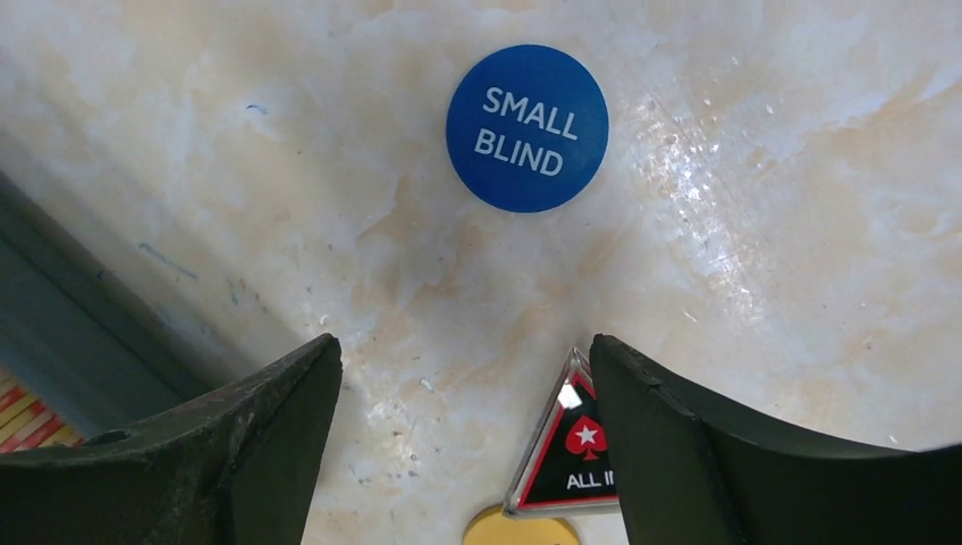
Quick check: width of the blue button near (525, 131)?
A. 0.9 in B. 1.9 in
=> B.
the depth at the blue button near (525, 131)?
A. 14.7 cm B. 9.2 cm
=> A.
